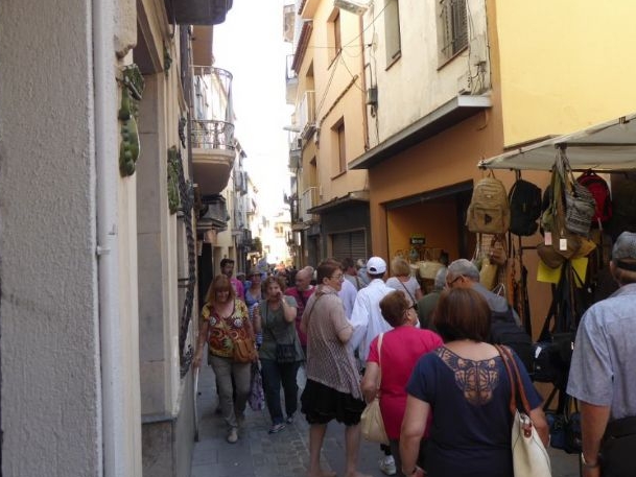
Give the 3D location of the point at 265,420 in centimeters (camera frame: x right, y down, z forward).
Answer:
(-60, 209, 769)

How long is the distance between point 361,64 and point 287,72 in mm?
14206

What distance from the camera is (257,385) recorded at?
293 inches

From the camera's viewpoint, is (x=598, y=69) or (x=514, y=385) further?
(x=598, y=69)

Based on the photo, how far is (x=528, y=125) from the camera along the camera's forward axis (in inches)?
298

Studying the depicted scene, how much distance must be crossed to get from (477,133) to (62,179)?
680 centimetres

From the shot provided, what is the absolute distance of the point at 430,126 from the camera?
912cm

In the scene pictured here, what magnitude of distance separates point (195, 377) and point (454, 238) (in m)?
6.66

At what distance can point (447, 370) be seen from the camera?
3031mm

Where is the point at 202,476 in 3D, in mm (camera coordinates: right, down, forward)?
(-996, 2047, 5779)

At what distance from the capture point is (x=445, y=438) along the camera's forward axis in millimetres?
3042

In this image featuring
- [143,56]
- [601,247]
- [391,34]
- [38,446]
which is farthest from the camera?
[391,34]

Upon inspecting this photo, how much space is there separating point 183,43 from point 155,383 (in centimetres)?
545

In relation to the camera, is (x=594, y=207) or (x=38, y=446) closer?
(x=38, y=446)

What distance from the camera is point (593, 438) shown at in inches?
114

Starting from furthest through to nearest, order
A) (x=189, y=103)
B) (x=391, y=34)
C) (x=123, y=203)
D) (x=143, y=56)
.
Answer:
(x=391, y=34) → (x=189, y=103) → (x=143, y=56) → (x=123, y=203)

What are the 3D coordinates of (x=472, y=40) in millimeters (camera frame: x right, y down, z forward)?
(1948, -2500, 8135)

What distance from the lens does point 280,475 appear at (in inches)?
226

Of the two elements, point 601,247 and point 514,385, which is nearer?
point 514,385

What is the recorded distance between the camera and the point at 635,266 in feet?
9.86

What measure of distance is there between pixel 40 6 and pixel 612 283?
16.5 feet

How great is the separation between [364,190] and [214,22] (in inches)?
328

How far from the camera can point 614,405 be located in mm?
2903
